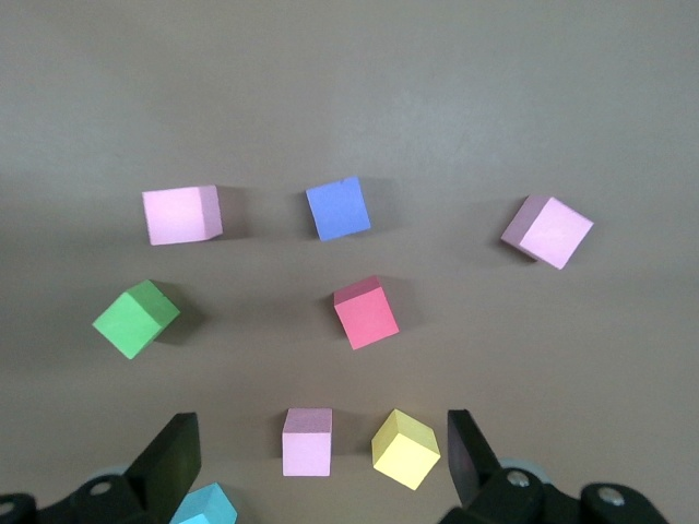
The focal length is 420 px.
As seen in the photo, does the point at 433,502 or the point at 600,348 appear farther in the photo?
the point at 433,502

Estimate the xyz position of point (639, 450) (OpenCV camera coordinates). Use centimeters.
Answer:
(40.5, 26.3, 59.0)

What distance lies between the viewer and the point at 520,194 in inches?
20.46

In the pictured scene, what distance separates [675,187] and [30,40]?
786 millimetres

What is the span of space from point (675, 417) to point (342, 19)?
0.680 meters

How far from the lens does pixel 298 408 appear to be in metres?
0.576

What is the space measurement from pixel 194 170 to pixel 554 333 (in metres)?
0.504

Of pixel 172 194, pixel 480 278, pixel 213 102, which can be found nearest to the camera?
pixel 172 194

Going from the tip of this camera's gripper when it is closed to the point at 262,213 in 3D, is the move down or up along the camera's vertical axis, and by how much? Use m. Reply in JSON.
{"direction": "up", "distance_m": 0.122}

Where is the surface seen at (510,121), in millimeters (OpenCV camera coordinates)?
(189, -169, 501)

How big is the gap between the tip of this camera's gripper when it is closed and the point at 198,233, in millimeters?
359

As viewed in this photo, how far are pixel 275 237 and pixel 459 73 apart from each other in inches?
11.54

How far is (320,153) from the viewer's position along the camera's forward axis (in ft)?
1.671

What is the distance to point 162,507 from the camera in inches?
4.72

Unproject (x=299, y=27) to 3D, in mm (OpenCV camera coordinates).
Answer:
(-60, -270, 479)

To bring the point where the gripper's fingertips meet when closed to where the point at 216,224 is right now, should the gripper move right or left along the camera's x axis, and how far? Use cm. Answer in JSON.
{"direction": "left", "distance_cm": 15.1}

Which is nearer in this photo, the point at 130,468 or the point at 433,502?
the point at 130,468

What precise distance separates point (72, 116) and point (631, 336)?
758 mm

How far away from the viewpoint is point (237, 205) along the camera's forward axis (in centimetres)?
52.3

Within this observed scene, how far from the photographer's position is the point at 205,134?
50.5 centimetres

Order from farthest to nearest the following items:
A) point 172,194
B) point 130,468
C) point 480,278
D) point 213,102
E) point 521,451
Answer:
point 521,451 > point 480,278 > point 213,102 > point 172,194 > point 130,468

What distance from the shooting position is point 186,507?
562mm

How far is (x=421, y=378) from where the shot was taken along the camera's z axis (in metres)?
0.568

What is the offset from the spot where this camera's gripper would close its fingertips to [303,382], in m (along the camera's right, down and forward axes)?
(-0.055, 0.100, 0.405)

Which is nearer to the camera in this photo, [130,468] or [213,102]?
[130,468]

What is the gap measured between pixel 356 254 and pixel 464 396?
24.6 cm

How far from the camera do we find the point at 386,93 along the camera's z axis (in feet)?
1.623
